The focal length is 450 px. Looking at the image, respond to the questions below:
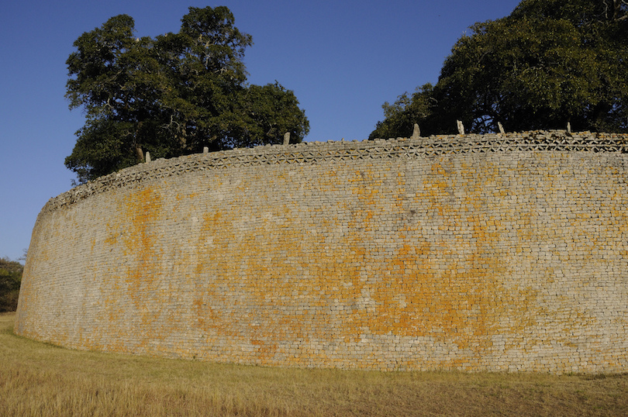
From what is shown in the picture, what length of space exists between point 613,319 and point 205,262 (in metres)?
11.5

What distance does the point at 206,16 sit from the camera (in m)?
27.3

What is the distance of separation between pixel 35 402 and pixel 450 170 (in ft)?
37.6

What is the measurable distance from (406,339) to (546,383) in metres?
3.35

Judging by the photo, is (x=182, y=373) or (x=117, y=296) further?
(x=117, y=296)

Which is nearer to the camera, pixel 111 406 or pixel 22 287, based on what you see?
pixel 111 406

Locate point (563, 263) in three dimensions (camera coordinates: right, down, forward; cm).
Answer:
(670, 149, 1198)

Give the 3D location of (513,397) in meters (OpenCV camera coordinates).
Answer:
(4.15, 3.93, 9.27)

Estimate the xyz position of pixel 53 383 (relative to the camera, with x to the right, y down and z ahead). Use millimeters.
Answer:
(-5918, 3966, 10102)

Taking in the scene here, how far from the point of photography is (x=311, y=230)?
13297 mm

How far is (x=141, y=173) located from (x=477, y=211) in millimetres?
11598

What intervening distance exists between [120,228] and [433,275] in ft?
36.6

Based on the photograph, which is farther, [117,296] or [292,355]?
[117,296]

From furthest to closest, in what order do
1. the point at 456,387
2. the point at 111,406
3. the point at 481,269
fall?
the point at 481,269
the point at 456,387
the point at 111,406

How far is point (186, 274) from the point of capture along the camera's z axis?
14.2 m

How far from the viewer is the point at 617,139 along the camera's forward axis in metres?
12.8

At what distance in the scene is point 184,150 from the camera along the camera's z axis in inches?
1066

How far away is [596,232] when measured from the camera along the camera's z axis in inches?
479

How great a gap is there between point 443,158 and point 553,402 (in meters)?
6.94

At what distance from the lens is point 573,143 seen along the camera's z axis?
42.2 feet

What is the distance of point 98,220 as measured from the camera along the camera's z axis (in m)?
17.3

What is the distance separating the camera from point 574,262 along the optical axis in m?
12.0

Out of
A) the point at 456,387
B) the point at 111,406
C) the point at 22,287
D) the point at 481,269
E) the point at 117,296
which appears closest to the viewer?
the point at 111,406
